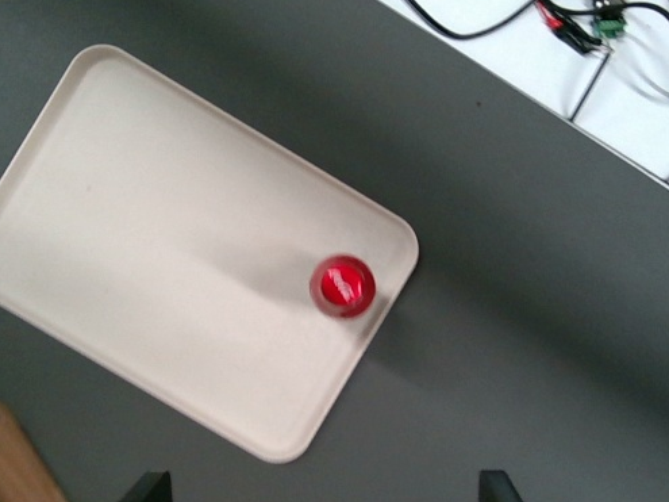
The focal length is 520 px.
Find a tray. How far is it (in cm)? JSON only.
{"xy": [158, 209], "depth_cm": 50.6}
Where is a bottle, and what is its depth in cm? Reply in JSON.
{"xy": [343, 284], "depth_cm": 38.0}
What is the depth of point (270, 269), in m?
0.51
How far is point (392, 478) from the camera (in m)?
0.52
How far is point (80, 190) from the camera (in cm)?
50.3
